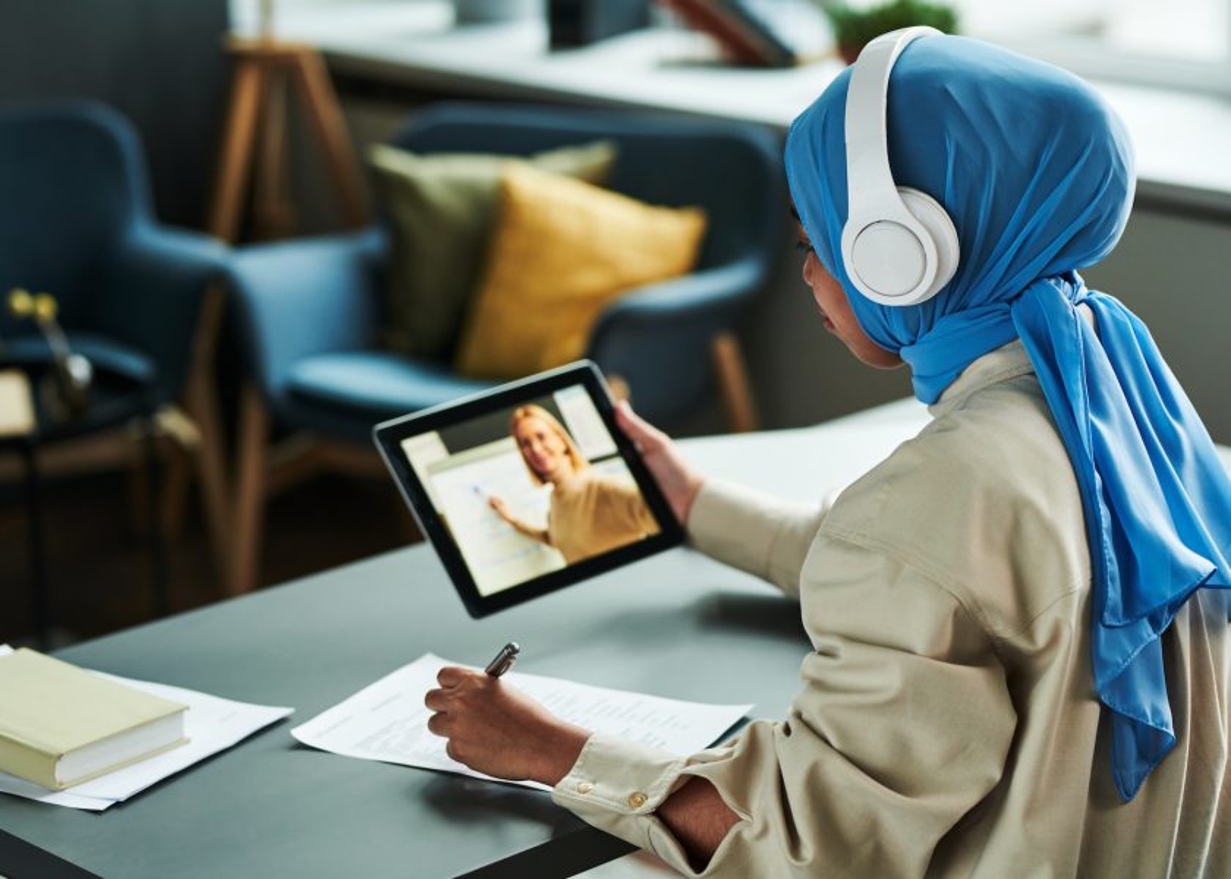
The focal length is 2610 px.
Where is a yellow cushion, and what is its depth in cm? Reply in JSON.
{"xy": [566, 267], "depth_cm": 384.1}
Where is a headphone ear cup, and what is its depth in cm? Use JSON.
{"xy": [938, 235], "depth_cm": 188.6}
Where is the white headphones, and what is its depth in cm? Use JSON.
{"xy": [881, 207], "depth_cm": 189.4}
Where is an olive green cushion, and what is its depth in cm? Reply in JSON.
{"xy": [450, 232], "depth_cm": 402.6}
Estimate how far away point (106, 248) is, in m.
4.227
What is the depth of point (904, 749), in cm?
184.9
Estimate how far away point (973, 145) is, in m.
1.872
